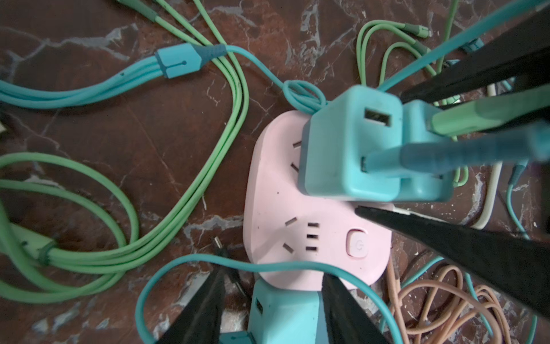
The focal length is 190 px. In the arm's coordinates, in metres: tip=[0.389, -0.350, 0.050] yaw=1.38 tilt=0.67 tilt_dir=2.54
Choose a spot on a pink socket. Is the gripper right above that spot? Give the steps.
Pink socket: at (312, 232)
Spot straight below the gripper: (267, 276)
Error right in the image ≈ 0.027 m
Error up in the image ≈ 0.020 m
Image right, in the arm's axes = (cos(yaw), sin(yaw)) = (cos(1.38), sin(1.38)) = (0.190, 0.982)
Image up, in the arm's axes = (-sin(yaw), cos(yaw)) = (-0.982, 0.190)
Move = error right * image right + error up * image up = 0.027 * (0.190, 0.982) + 0.020 * (-0.982, 0.190) = (-0.015, 0.030) m
Goal = tip + move = (0.389, -0.350) + (-0.015, 0.030) = (0.374, -0.320) m
Distance to move = sqrt((-0.015)^2 + 0.030^2) = 0.034 m
Lined up (within 0.02 m)? 0.034 >= 0.02, so no
